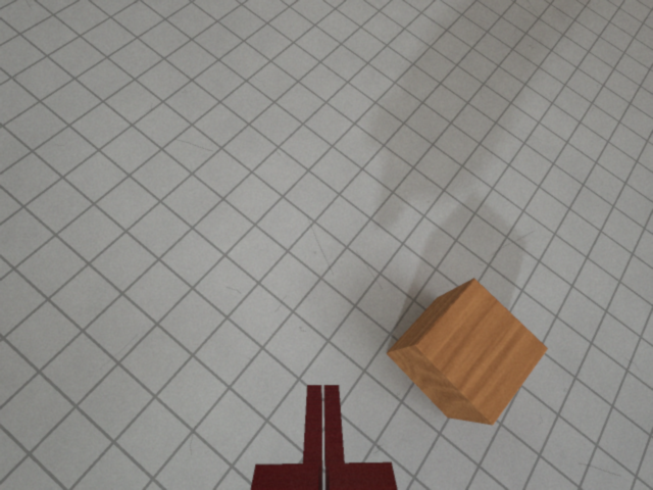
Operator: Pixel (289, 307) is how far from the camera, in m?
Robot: That's 0.212 m.
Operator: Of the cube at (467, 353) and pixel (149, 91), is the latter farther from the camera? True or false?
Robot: true
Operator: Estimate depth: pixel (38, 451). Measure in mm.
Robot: Roughly 174 mm.
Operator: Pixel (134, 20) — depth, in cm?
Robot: Approximately 26.4 cm.
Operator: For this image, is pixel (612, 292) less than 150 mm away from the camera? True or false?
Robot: false
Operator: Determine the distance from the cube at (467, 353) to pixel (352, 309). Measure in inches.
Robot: The distance is about 2.7 in.
